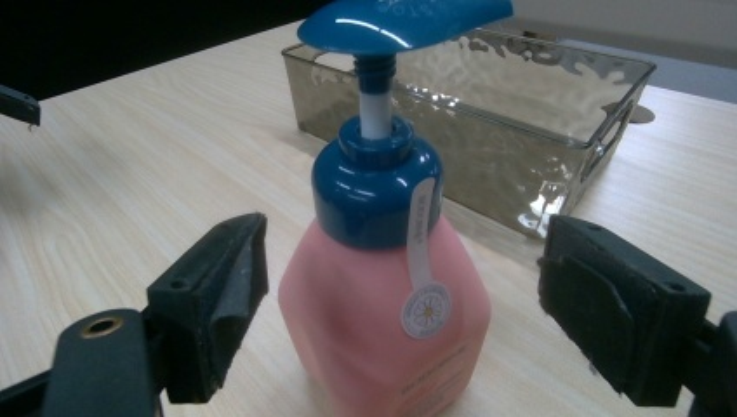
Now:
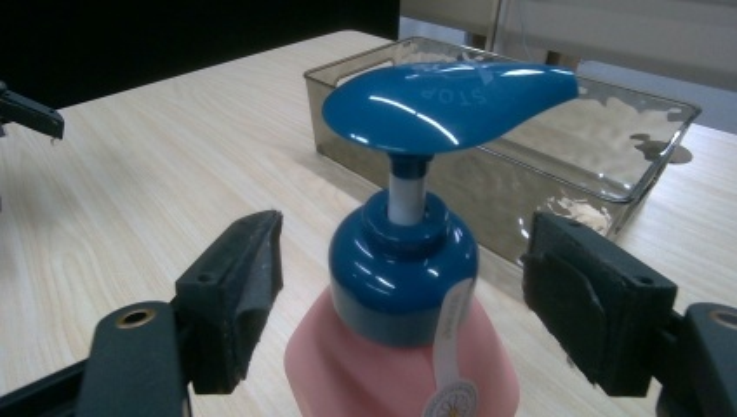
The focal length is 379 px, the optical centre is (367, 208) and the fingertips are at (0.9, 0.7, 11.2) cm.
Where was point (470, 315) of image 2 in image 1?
[439, 224]
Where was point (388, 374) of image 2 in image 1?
[370, 278]
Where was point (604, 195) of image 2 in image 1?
[564, 142]
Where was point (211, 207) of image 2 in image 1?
[198, 185]
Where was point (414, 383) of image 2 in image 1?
[392, 284]
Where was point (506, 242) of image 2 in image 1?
[482, 198]
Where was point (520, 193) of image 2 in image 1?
[491, 149]
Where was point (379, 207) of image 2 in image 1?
[353, 129]
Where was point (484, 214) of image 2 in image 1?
[460, 174]
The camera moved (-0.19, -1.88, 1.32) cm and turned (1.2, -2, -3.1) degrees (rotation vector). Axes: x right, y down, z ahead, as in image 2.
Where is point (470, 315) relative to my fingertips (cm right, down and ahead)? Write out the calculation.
Match in image 1: (439, 224)
Lens distortion: small
Without the rotation = (439, 224) rotated by (-1.2, 2, 3.1) degrees = (452, 236)
Parallax in y = 236 − 315 = -79 px
Pixels from centre = 236 − 208 = 28 px
Depth = (focal length × move down − pixels from centre × move ahead) / parallax = (379 × (-1.88) − 28 × 1.32) / (-79) = (-712.52 − 36.96) / (-79) = -749.48 / (-79) = 9.5 cm
Right of the camera = (x − centre x) × depth / focal length = (470 − 367) × 9.5 / 379 = 2.6 cm
Down from the camera = (y − centre y) × depth / focal length = (315 − 208) × 9.5 / 379 = 2.7 cm
Offset = (right, down, depth) − fingertips = (2.6, 2.7, 9.5) − (0.9, 0.7, 11.2) = (1.7, 2.0, -1.7) cm
Would closing now pinch that exact spot? maybe
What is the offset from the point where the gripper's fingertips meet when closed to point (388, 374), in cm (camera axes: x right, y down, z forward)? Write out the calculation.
Match in image 1: (370, 278)
Lens distortion: small
Without the rotation = (370, 278) rotated by (-1.2, 2, 3.1) degrees = (379, 287)
Parallax in y = 287 − 374 = -87 px
Pixels from centre = 287 − 208 = 79 px
Depth = (focal length × move down − pixels from centre × move ahead) / parallax = (379 × (-1.88) − 79 × 1.32) / (-87) = (-712.52 − 104.28) / (-87) = -816.8 / (-87) = 9.4 cm
Right of the camera = (x − centre x) × depth / focal length = (388 − 367) × 9.4 / 379 = 0.5 cm
Down from the camera = (y − centre y) × depth / focal length = (374 − 208) × 9.4 / 379 = 4.1 cm
Offset = (right, down, depth) − fingertips = (0.5, 4.1, 9.4) − (0.9, 0.7, 11.2) = (-0.4, 3.4, -1.8) cm
Would closing now pinch that exact spot? no
